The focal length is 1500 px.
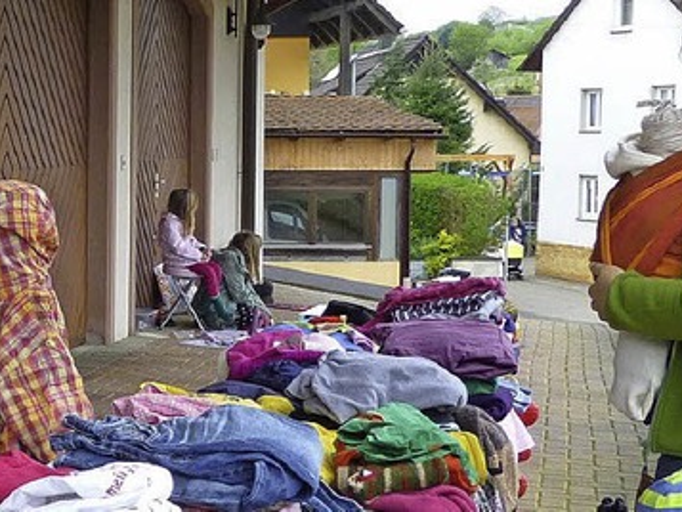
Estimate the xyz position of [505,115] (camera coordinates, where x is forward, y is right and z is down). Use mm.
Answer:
(61020, 6702, -5729)

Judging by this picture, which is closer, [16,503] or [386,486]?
[16,503]

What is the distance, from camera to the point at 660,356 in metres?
2.83

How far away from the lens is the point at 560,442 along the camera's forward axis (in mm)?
8468

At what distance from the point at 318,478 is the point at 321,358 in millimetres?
1086

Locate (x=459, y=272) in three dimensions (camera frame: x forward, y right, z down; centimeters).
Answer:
(669, 53, 7)

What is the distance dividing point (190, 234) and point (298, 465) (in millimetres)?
9538

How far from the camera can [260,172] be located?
16.8 m

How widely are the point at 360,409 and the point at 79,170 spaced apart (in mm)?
7316

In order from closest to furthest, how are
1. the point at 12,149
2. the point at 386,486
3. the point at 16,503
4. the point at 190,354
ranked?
the point at 16,503 < the point at 386,486 < the point at 12,149 < the point at 190,354

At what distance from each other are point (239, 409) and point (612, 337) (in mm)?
13327

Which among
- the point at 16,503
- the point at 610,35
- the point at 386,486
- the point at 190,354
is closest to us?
the point at 16,503

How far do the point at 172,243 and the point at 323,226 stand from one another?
34.1ft

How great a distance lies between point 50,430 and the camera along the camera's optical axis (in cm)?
422

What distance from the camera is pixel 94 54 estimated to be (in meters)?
10.8

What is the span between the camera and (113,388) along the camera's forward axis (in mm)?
9137

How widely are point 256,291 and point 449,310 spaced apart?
8422 mm

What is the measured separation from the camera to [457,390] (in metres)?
3.93

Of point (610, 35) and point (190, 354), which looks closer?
point (190, 354)

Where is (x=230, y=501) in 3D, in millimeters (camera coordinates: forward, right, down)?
(2837, -209, 463)

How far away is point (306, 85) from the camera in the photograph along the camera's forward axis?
28.3 metres

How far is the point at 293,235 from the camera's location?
2267cm

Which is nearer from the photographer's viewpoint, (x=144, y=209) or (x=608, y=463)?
(x=608, y=463)
